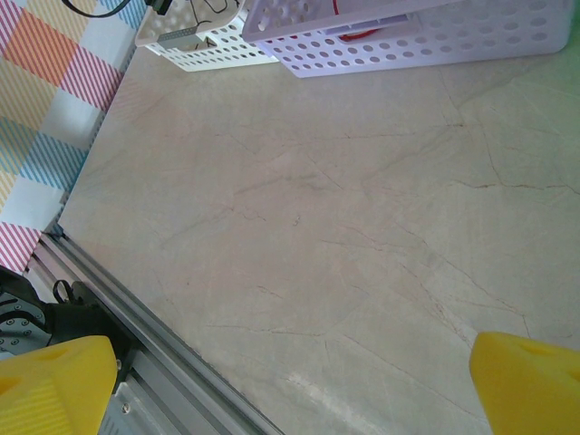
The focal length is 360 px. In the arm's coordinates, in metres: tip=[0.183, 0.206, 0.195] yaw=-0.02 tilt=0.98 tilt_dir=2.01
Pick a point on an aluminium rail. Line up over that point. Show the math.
Aluminium rail: at (153, 349)
Spot straight below the gripper: (443, 357)
Gap right in the picture ≈ -0.309 m
Gap up in the picture ≈ 0.012 m
Picture right, in the arm's axes = (cos(yaw), sin(yaw)) = (cos(-0.02), sin(-0.02)) = (1.000, -0.020)
Picture up, in the arm's axes = (-sin(yaw), cos(yaw)) = (0.020, 1.000)
Move = gap right × picture right + gap up × picture up = -0.309 × (1.000, -0.020) + 0.012 × (0.020, 1.000) = (-0.309, 0.018) m
Target = tip + move = (0.183, 0.206) + (-0.309, 0.018) = (-0.126, 0.224) m
Distance to move = √((-0.309)² + 0.018²) = 0.310 m
Lined up already (within 0.02 m)? 0.310 ≥ 0.02, so no
